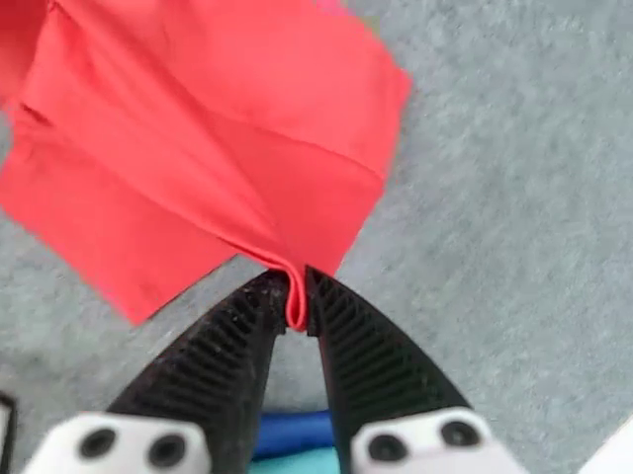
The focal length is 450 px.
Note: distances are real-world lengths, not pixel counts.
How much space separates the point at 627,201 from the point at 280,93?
1.006ft

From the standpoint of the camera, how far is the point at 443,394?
0.085 m

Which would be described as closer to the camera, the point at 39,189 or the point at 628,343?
the point at 39,189

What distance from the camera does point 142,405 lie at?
0.083 m

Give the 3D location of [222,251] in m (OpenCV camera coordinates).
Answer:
(-0.056, 0.013, 0.281)

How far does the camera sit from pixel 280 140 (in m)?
0.278

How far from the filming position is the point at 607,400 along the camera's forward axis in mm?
436

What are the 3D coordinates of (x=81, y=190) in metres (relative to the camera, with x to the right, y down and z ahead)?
(-0.128, -0.023, 0.251)

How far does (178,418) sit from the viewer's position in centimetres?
8.1

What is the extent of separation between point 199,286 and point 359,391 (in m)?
0.217

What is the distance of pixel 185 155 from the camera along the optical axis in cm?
24.2

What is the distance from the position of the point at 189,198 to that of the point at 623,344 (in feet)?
1.374

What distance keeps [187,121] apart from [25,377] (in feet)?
0.604

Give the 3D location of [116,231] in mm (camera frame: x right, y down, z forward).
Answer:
(-112, 1, 259)

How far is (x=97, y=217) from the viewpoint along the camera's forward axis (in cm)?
25.6

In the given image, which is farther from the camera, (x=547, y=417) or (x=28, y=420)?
(x=547, y=417)

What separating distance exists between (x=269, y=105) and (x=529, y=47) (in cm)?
18.8

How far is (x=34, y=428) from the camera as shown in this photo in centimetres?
28.1

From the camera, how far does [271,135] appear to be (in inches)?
10.87

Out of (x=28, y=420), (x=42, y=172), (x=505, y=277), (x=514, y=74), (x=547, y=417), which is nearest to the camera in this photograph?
(x=42, y=172)

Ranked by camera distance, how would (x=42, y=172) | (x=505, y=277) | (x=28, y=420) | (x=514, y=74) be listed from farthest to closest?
1. (x=505, y=277)
2. (x=514, y=74)
3. (x=28, y=420)
4. (x=42, y=172)

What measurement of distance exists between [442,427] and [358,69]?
0.787 feet

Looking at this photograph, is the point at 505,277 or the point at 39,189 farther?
the point at 505,277
